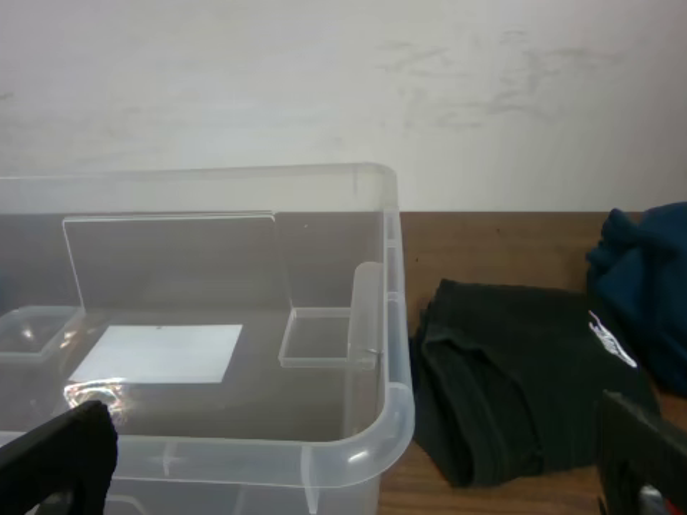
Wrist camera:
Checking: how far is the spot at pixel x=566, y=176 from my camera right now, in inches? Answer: approx. 23.2 inches
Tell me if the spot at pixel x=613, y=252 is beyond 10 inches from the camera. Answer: yes
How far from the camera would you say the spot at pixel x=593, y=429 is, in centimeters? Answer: approx. 8.7 centimeters
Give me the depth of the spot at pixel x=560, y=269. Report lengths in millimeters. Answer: approx. 482 millimeters
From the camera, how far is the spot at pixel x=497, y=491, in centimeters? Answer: approx. 26.6 centimeters
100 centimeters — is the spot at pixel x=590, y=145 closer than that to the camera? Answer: yes
